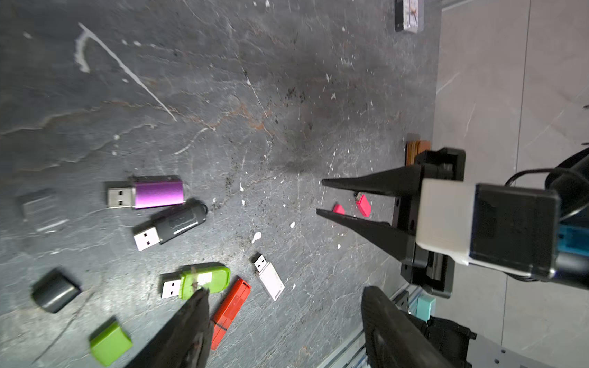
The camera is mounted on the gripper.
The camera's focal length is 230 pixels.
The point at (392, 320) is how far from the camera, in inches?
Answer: 3.1 inches
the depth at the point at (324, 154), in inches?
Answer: 12.1 inches
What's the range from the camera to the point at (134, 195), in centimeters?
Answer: 14.9 centimeters
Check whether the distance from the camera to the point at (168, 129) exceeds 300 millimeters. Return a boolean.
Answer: false
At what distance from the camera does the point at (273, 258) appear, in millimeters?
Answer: 258 millimeters
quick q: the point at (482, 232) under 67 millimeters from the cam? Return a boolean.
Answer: false
